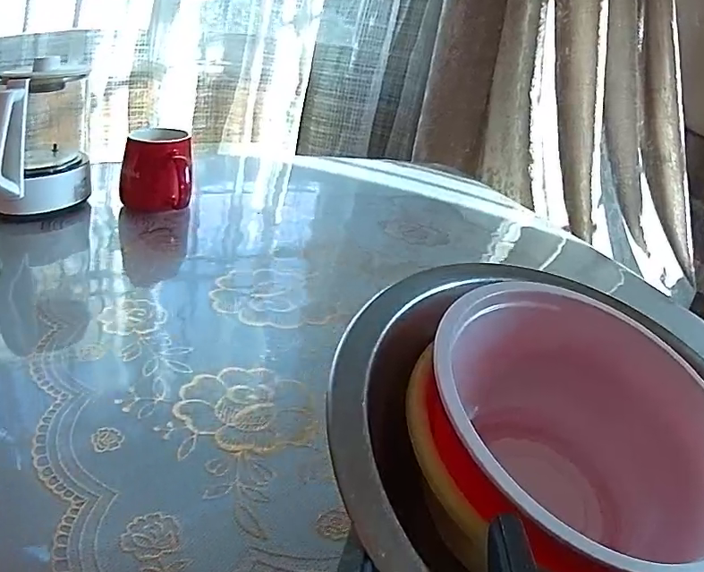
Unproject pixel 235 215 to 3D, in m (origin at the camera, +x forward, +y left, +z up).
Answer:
(0.643, 0.139, 0.086)

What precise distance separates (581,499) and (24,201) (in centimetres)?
60.5

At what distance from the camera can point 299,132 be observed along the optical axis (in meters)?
1.22

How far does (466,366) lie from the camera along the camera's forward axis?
16.2 cm

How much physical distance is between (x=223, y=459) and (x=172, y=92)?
0.94 meters

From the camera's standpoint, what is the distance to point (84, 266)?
477mm

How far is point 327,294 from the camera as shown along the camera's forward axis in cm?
50.0

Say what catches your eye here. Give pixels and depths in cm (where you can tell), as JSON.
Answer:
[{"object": "red ceramic mug", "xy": [157, 169], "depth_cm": 58.3}, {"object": "white-handled glass electric kettle", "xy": [35, 147]}, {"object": "yellow plastic bowl", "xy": [446, 505], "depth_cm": 11.9}, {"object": "wide stainless-steel basin", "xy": [366, 451], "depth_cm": 12.0}]

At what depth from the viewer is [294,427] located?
1.089ft

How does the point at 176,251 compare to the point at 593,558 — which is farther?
the point at 176,251

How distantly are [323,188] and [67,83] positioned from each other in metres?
0.40

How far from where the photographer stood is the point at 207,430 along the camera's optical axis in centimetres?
31.6

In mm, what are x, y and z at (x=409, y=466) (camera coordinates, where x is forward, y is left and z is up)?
(134, -14, -46)

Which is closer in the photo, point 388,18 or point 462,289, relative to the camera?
point 462,289

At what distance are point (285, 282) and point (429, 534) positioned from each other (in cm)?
40.5

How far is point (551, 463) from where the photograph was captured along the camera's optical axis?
0.18 meters

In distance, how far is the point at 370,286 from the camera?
53.0 cm

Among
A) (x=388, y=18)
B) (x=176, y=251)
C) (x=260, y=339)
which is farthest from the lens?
(x=388, y=18)
